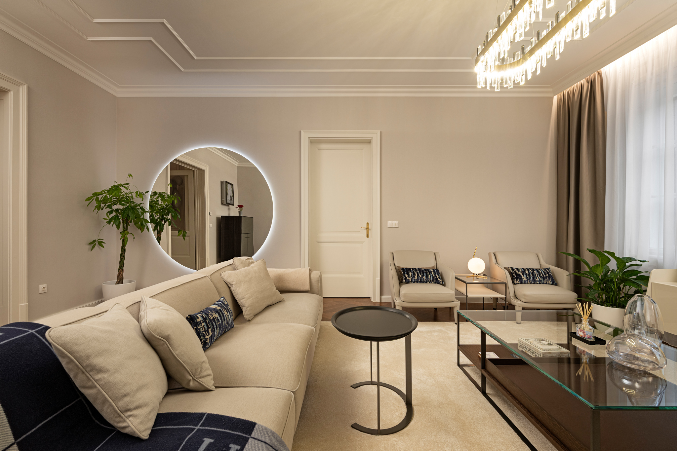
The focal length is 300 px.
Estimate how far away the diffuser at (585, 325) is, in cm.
173.5
